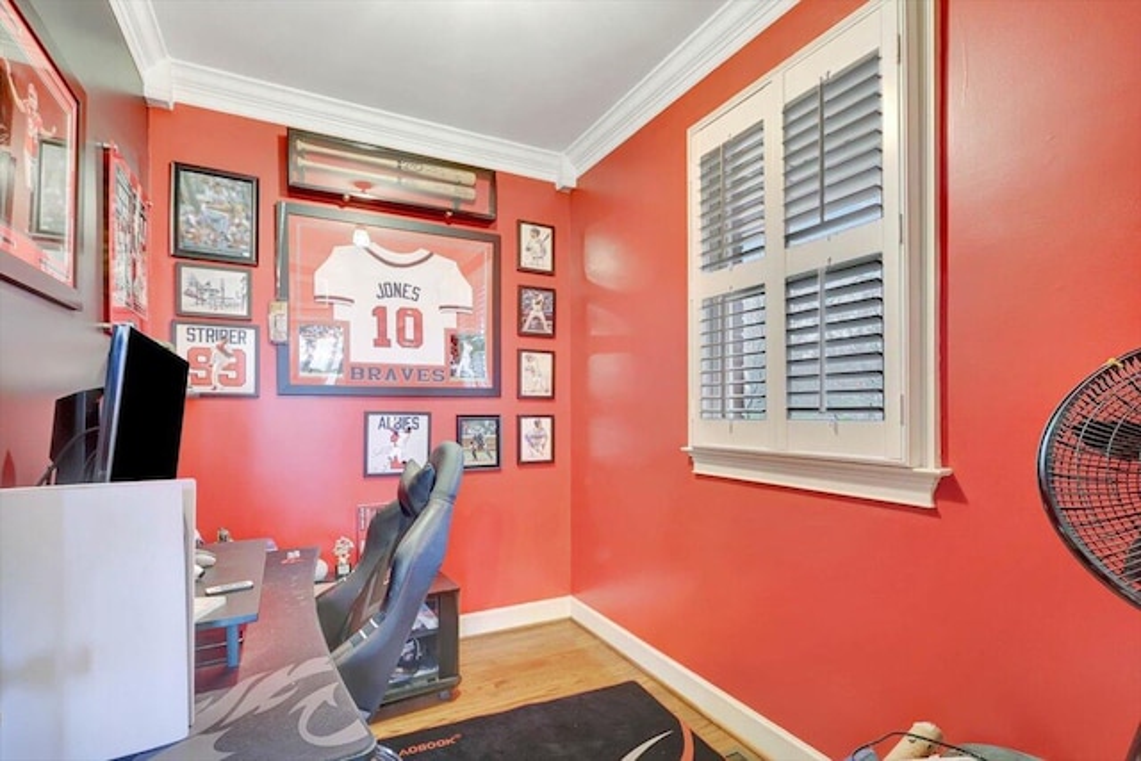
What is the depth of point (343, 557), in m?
2.56
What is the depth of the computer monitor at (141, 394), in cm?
119.9
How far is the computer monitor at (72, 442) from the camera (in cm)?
138.2
